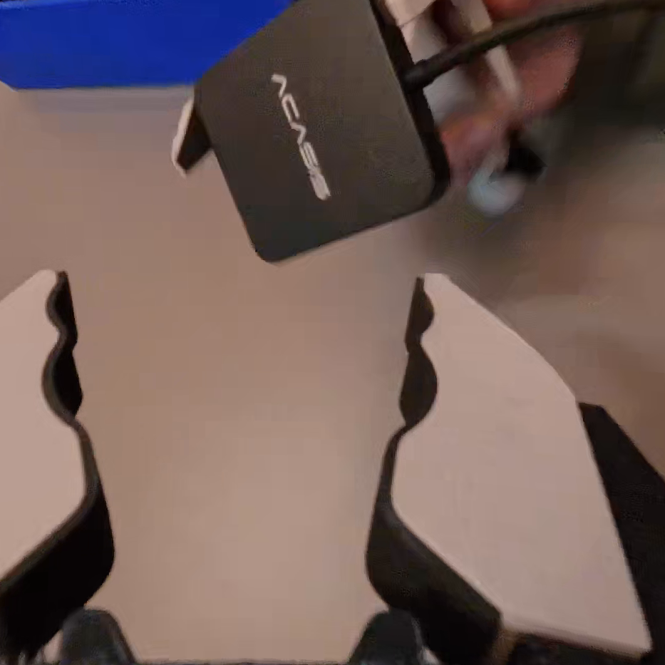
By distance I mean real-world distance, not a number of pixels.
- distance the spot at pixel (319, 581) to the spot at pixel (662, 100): 295 mm.
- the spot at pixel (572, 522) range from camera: 76 mm.
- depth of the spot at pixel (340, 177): 153 mm.
